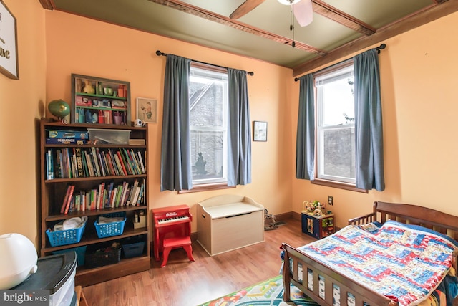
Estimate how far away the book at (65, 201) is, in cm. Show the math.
Endpoints: (70, 185), (61, 213)
True span ≈ 28.6 cm
Apparent span = √((70 − 61)² + (213 − 185)²) = 29 px
Focal length ≈ 210 px
Depth = focal length × true span / apparent span = 210 × 28.6 / 29 = 207.1 cm
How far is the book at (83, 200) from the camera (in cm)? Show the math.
Endpoints: (83, 191), (83, 211)
True span ≈ 20.2 cm
Apparent span = 211 − 191 = 20 px
Depth = focal length × true span / apparent span = 210 × 20.2 / 20 = 212.1 cm
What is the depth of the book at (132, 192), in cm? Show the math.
Endpoints: (136, 180), (128, 205)
True span ≈ 29.5 cm
Apparent span = √((136 − 128)² + (205 − 180)²) = 26 px
Depth = focal length × true span / apparent span = 210 × 29.5 / 26 = 238.3 cm
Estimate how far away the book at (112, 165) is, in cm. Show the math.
Endpoints: (107, 153), (115, 175)
True span ≈ 24.7 cm
Apparent span = √((115 − 107)² + (175 − 153)²) = 23 px
Depth = focal length × true span / apparent span = 210 × 24.7 / 23 = 225.5 cm
